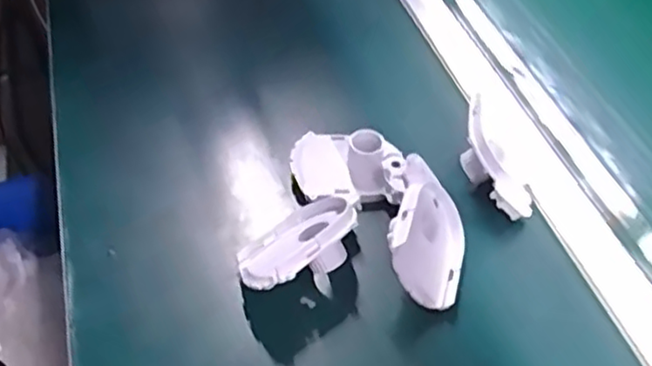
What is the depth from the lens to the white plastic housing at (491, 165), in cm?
52.7
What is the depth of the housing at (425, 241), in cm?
47.3
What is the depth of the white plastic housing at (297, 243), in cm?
46.9
